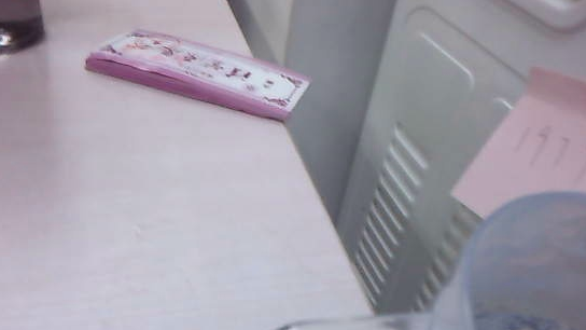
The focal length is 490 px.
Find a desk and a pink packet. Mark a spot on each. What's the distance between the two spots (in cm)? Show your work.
Desk: at (122, 245), depth ≈ 19.9 cm
Pink packet: at (198, 71), depth ≈ 30.6 cm
Gap across the image ≈ 9.5 cm
Depth gap = 30.6 − 19.9 = 10.7 cm
Distance = √(gap across the image² + depth gap²) = √(9.5² + 10.7²) = 14.3 cm
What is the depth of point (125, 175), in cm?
23.4
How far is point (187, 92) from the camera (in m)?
0.30
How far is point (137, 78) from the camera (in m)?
0.30
